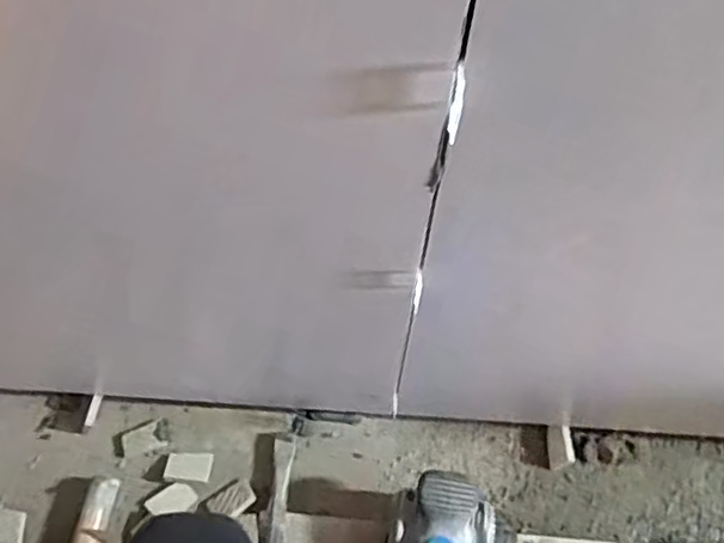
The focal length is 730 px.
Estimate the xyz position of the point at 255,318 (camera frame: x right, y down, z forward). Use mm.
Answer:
(-128, 56, 875)

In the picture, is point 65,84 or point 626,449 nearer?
point 65,84

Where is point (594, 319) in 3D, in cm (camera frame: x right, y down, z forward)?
(27.5, 5.7, 86.5)

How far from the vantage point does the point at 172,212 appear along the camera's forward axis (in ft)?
2.595

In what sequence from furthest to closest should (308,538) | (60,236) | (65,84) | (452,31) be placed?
(308,538)
(60,236)
(65,84)
(452,31)

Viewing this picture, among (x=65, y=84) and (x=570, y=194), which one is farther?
(x=570, y=194)

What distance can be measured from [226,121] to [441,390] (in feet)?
1.323

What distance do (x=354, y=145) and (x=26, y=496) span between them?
54.4 centimetres

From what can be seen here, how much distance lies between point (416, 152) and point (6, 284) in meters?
0.451

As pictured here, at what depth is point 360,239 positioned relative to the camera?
34.17 inches

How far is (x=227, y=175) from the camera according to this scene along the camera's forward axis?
0.804m

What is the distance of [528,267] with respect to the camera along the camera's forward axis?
87.2cm

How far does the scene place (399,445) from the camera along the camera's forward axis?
0.860 meters

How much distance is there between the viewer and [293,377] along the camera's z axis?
0.899 m

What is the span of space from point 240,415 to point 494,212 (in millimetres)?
389

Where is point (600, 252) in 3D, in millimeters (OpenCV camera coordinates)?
(279, -22, 855)

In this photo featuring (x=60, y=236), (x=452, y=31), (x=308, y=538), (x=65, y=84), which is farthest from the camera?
(x=308, y=538)

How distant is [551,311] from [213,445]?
1.421 ft

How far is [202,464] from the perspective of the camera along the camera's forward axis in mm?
837

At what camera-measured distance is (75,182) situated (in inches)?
28.17

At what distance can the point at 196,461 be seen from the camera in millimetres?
839
